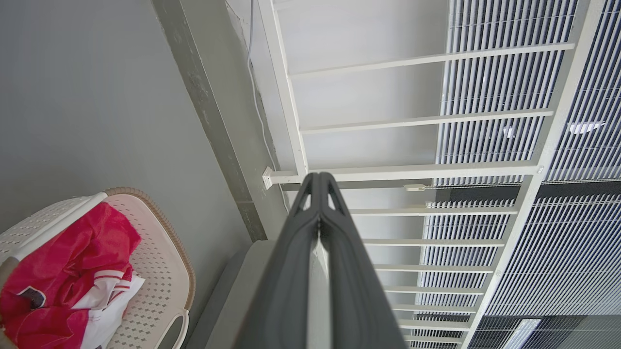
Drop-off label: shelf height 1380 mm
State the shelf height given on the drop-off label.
The shelf height is 1380 mm.
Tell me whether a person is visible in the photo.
No, nobody is visible.
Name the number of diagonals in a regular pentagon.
A regular pentagon has five diagonals.
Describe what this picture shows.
A dark gripper points into a grey-floored room with a perforated basket of red and white cloth on the left and white railings and slatted blinds on the right.
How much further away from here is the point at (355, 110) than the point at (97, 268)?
25.6 in.
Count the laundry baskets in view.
One.
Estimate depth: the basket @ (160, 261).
17.4 in.
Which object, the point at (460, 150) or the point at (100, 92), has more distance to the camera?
The point at (460, 150).
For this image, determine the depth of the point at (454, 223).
39.4 in.
